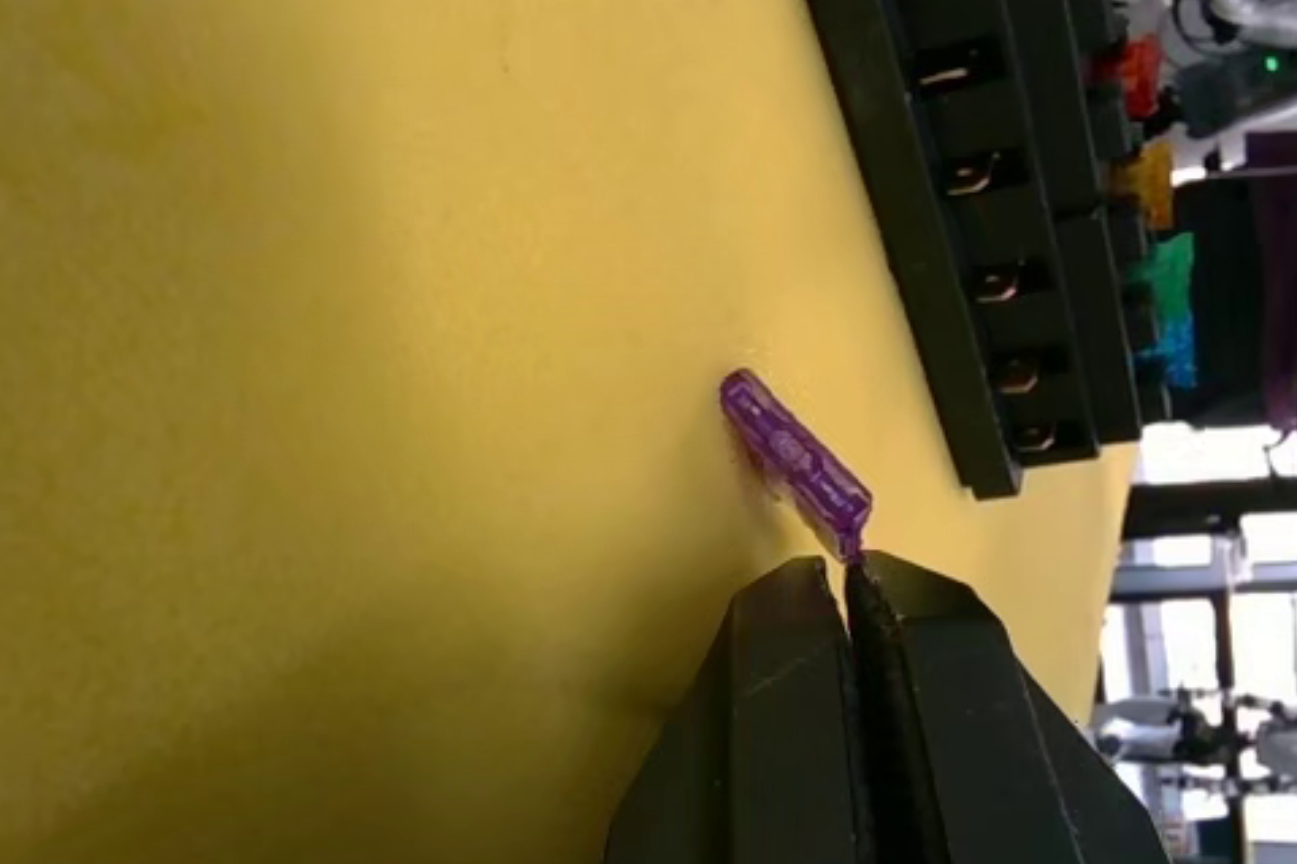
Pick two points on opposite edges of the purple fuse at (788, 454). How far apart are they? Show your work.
Physical size ≈ 2.0 cm
Endpoints: (722, 383), (862, 534)
Size in pixels = √((862 - 722)² + (534 - 383)²) = 206 px
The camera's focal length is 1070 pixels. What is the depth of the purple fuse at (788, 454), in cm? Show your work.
Distance = focal length × physical size / size in pixels = 1070 × 2.0 / 206 = 10.4 cm
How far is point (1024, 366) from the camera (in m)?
0.162
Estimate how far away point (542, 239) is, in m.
0.081
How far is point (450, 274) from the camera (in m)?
0.072
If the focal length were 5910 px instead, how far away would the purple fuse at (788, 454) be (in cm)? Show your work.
Distance = focal length × physical size / size in pixels = 5910 × 2.0 / 206 = 57.4 cm
